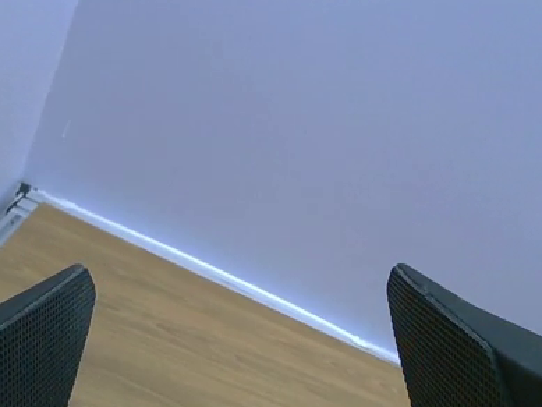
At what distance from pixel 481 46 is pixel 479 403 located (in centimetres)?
71.9

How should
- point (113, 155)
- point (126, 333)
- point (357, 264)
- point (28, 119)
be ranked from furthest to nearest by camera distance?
1. point (357, 264)
2. point (113, 155)
3. point (28, 119)
4. point (126, 333)

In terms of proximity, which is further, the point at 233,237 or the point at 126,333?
the point at 233,237

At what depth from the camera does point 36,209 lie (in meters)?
0.812

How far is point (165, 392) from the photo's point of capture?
2.161ft

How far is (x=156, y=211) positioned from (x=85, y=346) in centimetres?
27.6

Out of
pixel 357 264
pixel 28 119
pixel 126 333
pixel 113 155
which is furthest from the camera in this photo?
pixel 357 264

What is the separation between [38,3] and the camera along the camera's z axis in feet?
1.991

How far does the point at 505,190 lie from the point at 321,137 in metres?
0.287

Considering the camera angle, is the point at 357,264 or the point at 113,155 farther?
the point at 357,264

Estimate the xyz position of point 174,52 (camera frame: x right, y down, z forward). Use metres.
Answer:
(-0.134, -0.210, 0.756)

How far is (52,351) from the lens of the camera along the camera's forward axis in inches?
4.75

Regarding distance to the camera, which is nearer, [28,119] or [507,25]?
[507,25]

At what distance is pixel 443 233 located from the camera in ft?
2.816

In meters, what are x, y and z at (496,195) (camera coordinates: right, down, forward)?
(0.338, -0.011, 0.823)

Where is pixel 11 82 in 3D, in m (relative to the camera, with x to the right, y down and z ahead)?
(-0.308, -0.143, 0.641)

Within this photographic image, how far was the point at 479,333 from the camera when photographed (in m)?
0.096

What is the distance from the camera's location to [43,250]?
75.2 cm

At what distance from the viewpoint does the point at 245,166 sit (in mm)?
829

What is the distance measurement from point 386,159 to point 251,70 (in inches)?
9.28

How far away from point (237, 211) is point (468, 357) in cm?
77.4

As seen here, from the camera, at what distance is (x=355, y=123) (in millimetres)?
785

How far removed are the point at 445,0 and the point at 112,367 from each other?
618 mm
